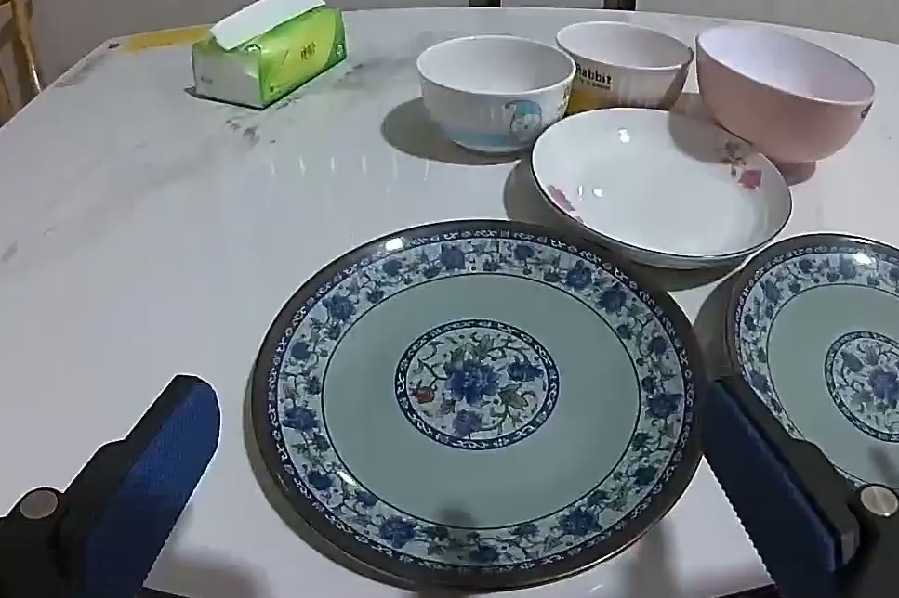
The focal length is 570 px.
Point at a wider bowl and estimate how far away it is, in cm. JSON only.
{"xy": [489, 71], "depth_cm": 44.9}
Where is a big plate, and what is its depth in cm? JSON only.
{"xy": [479, 402], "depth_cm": 24.1}
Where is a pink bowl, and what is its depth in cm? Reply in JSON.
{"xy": [788, 96], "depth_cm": 32.2}
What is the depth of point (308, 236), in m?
0.341
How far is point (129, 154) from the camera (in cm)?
43.4
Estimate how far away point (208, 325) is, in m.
0.283
